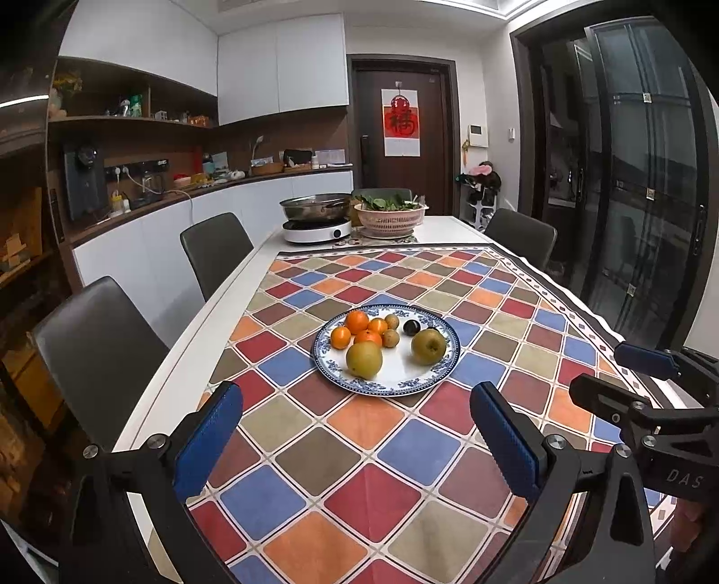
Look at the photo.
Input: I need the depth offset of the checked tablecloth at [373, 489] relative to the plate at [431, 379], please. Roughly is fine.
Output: -0.1 m
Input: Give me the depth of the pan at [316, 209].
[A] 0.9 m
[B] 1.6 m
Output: A
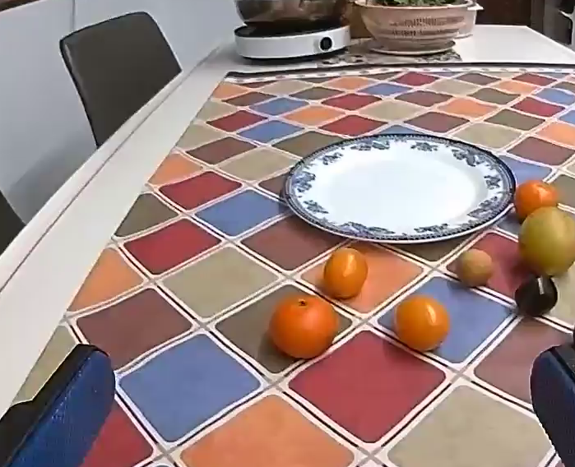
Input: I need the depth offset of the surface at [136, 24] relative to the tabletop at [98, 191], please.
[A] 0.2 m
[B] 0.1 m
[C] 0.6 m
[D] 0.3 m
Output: C
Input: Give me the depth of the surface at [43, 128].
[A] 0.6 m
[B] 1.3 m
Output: B
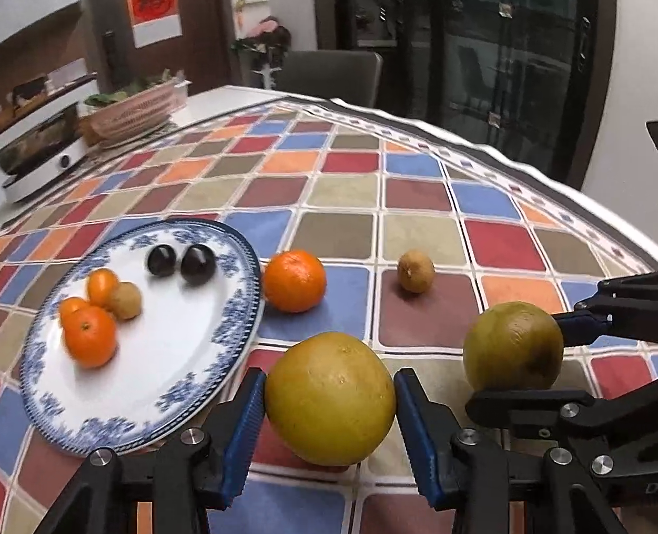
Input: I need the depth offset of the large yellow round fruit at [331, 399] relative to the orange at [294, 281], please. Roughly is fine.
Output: -0.1 m
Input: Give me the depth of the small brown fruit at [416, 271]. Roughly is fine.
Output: 0.2 m
